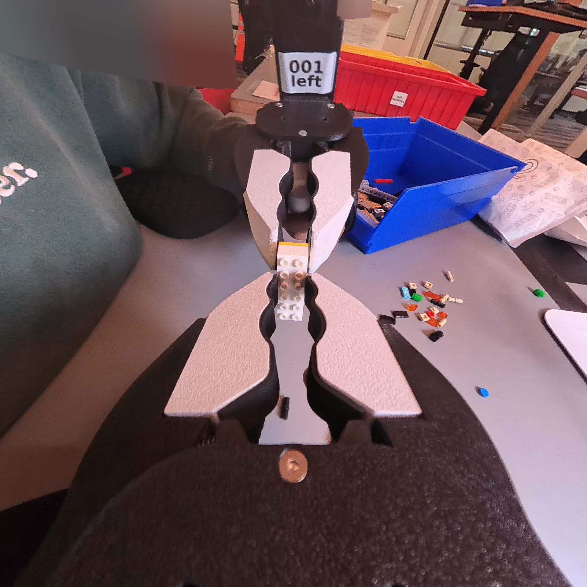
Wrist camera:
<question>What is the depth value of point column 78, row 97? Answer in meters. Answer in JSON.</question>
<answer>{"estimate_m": 0.203}</answer>
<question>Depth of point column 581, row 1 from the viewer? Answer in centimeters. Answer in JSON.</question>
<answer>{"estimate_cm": 261.1}</answer>
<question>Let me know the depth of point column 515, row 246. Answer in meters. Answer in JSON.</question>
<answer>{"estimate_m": 0.395}</answer>
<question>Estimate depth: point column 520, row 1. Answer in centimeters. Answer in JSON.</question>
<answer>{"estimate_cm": 223.9}</answer>
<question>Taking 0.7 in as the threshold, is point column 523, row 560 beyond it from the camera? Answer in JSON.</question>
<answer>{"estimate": true}</answer>
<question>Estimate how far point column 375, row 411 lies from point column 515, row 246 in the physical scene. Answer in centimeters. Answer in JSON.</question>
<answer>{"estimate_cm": 48.3}</answer>
